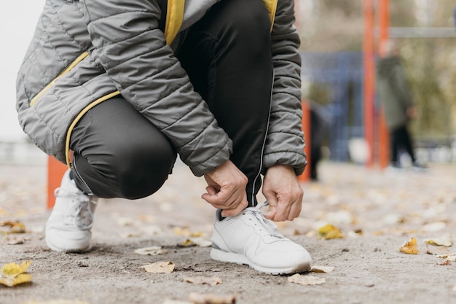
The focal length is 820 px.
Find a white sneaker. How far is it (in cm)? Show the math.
Position in the image: (257, 244)
Opposite edges: (214, 227), (309, 264)
Span in pixels = sqrt((309 - 214)**2 + (264 - 227)**2) = 102 px
True span ~ 23.8 cm
Distance from the camera = focal length * true span / span in pixels = 820 * 23.8 / 102 = 191.3 cm
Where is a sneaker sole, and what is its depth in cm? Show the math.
Position in the image: (255, 266)
Opposite edges: (210, 254), (309, 270)
Span in pixels = sqrt((309 - 210)**2 + (270 - 254)**2) = 100 px
True span ~ 23.8 cm
Distance from the camera = focal length * true span / span in pixels = 820 * 23.8 / 100 = 195.2 cm
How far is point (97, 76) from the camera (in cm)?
186.4
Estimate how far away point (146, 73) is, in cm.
177.2
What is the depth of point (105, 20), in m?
1.775
